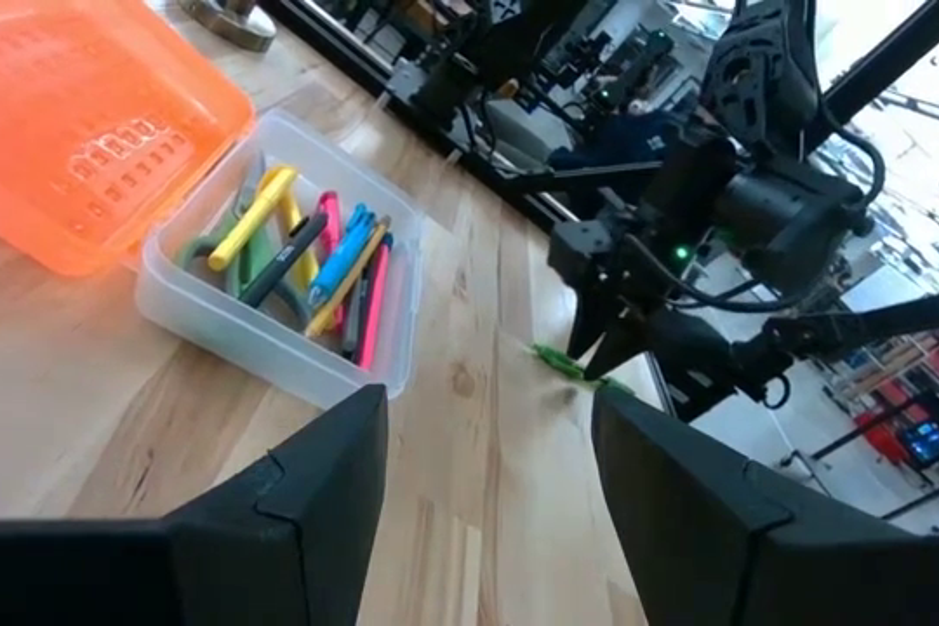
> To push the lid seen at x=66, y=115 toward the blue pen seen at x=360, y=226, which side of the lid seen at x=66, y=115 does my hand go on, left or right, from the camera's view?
left
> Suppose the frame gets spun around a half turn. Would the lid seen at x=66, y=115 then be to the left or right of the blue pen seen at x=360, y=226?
right
